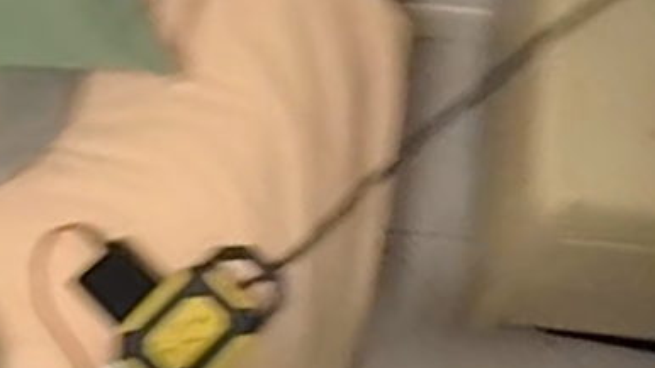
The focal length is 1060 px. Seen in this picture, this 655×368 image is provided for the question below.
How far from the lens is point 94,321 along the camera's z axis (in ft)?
2.777

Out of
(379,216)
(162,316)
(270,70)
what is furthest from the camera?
(379,216)

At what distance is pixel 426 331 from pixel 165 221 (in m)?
0.552

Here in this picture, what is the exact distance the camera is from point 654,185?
89.4cm

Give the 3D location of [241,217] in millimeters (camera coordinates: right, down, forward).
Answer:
(-74, 29, 904)

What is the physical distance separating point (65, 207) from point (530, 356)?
67.7 cm

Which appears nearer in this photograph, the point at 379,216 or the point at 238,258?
the point at 238,258

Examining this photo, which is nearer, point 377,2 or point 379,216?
point 377,2

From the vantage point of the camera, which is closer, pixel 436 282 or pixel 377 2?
pixel 377 2

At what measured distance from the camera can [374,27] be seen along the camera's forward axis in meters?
1.010

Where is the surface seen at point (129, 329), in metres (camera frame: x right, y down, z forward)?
(-0.156, 0.115, 0.823)

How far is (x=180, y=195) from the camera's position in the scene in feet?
2.920

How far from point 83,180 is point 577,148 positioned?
0.414 m

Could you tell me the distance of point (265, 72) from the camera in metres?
0.926

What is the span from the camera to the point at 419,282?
1359 mm

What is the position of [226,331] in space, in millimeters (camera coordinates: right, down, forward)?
(-81, 118, 836)

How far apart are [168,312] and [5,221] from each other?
17.1 cm

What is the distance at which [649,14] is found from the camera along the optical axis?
2.976 ft

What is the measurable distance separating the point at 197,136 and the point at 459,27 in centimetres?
61.5

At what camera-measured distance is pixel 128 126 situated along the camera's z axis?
905 mm

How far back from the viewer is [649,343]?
1301mm

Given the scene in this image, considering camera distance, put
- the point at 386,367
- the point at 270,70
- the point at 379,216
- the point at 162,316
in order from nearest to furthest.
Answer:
1. the point at 162,316
2. the point at 270,70
3. the point at 379,216
4. the point at 386,367

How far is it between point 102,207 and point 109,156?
46mm
